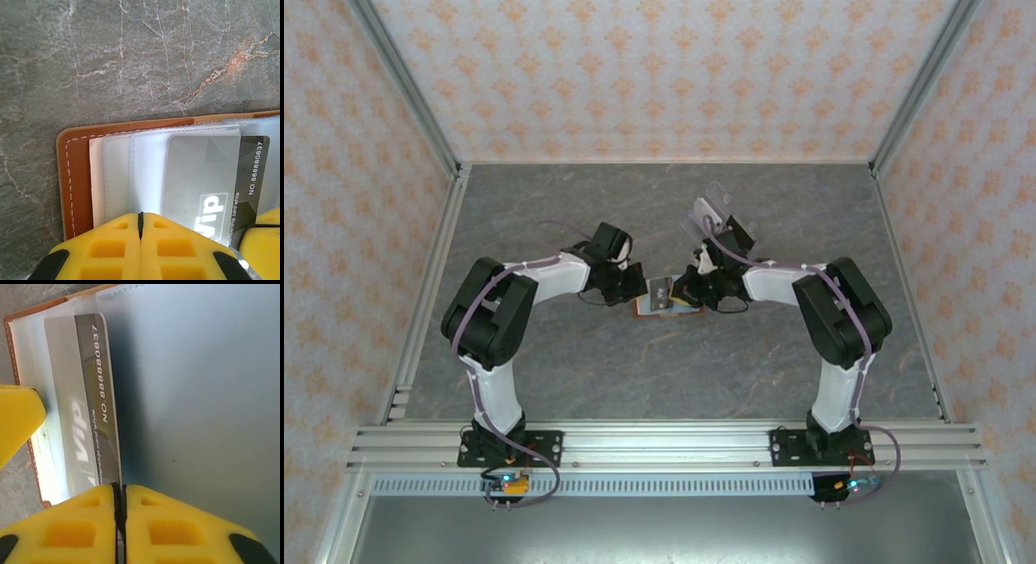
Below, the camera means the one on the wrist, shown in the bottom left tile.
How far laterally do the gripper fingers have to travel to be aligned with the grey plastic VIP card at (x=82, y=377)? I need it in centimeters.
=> left 1.4
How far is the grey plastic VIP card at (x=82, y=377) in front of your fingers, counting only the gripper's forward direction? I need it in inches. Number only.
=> 1.1
